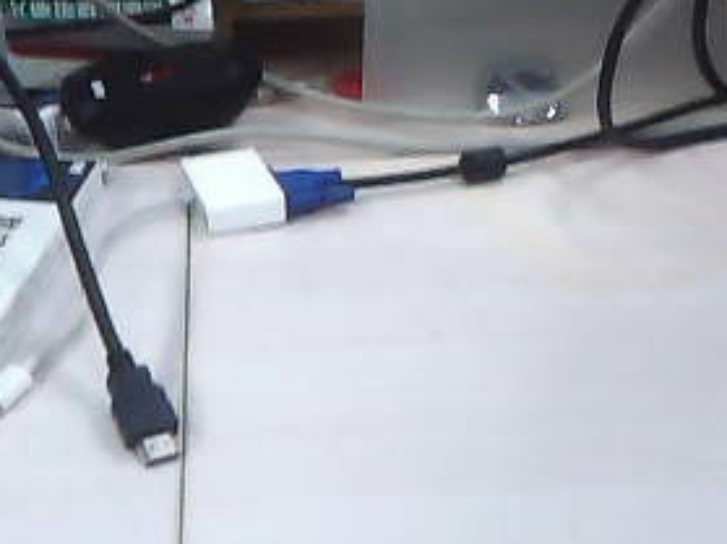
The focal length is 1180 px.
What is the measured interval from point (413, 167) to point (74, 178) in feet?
0.575

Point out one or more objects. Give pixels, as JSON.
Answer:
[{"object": "black cable plug", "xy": [147, 425]}]

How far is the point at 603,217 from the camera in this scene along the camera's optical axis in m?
0.576

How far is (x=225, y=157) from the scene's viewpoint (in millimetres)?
596

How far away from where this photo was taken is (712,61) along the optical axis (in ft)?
2.193

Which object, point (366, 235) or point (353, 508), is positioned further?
point (366, 235)

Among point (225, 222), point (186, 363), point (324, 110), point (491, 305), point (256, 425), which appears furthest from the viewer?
point (324, 110)

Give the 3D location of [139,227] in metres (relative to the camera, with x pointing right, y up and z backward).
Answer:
(-0.106, 0.021, -0.555)

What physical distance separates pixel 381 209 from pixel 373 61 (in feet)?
0.432

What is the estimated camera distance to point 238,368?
1.483 feet

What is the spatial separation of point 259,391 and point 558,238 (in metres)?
0.183

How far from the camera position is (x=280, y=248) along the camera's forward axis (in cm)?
54.2

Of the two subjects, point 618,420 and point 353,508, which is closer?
point 353,508

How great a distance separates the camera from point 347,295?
19.84 inches

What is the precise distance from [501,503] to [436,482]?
0.072 ft

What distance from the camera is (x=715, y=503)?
392 mm

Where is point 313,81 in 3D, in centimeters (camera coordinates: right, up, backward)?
(-3.0, 11.2, -70.8)

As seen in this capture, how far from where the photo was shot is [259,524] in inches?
14.69
